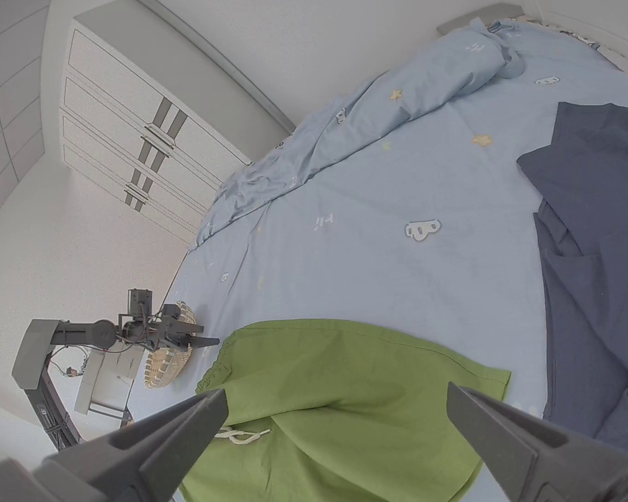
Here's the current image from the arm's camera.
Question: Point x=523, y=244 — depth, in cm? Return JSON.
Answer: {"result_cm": 20.1}

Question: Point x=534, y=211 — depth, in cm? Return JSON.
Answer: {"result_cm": 20.7}

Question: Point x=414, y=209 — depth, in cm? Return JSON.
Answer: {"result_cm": 33.9}

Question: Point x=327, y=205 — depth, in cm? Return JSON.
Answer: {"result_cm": 51.9}

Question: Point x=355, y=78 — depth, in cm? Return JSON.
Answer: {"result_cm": 129.2}

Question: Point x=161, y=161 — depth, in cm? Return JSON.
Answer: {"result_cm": 150.6}

